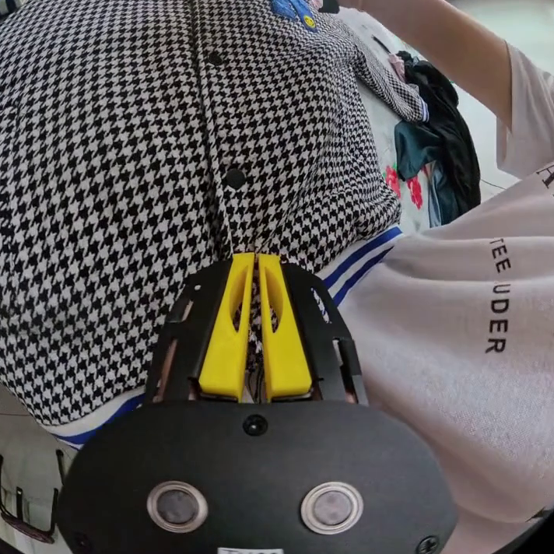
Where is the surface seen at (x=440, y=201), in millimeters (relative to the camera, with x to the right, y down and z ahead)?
(564, -241, 607)

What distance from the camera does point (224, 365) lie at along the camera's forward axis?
6.9cm

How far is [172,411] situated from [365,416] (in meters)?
0.05

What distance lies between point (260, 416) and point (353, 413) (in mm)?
25

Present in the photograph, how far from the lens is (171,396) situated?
0.189 ft

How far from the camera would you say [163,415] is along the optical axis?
4.8cm

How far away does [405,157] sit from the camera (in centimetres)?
45.5

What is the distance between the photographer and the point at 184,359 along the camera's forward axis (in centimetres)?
6.8

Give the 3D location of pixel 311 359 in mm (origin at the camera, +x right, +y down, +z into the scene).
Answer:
(12, 29, 73)

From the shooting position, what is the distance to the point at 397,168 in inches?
17.79

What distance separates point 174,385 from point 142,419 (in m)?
0.02

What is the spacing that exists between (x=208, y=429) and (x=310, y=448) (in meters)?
0.03

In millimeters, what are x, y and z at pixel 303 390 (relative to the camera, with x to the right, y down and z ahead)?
(9, 36, 65)

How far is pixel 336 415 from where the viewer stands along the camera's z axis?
0.173 feet

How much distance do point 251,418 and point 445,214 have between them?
33.56 inches

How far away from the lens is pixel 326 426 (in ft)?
0.17

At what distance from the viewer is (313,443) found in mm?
47
